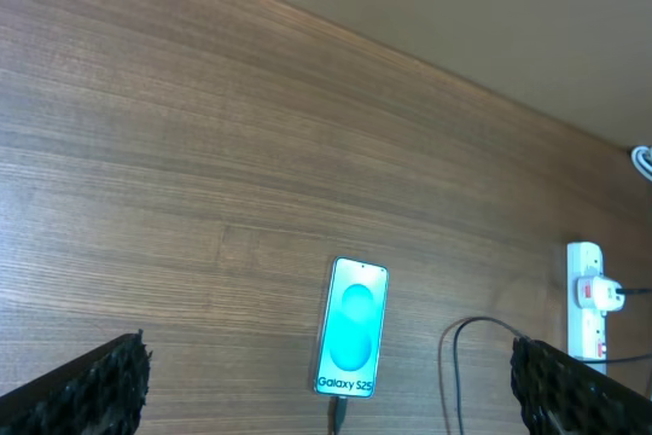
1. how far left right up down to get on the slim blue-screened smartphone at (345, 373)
Right: 0.9 centimeters; down: 26.4 centimeters.
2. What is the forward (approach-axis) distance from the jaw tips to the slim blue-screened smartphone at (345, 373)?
23.4 centimeters.
